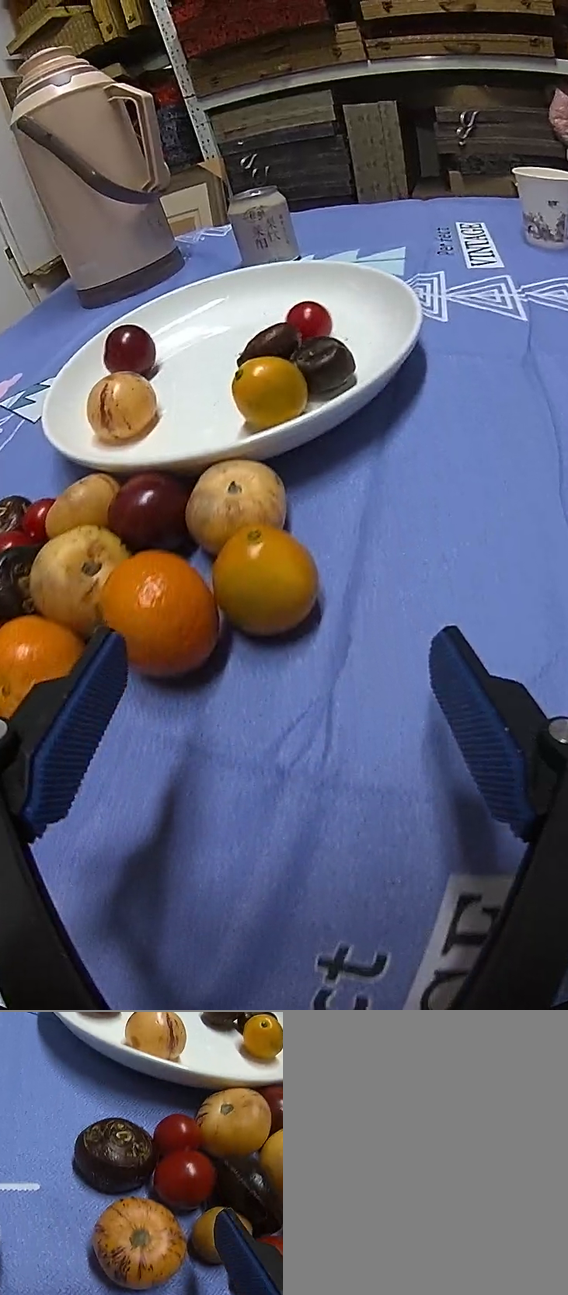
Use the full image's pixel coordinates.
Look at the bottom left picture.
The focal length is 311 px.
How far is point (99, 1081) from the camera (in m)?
0.217
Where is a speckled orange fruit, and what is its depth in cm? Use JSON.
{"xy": [138, 1242], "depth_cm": 11.9}
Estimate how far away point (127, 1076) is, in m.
0.223
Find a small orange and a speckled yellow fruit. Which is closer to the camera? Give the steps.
Small orange: at (264, 1037), depth ≈ 22.3 cm
Speckled yellow fruit: at (155, 1033), depth ≈ 20.0 cm
Comparison: 20.0 < 22.3
Closer: speckled yellow fruit
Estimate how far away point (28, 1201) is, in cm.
15.4
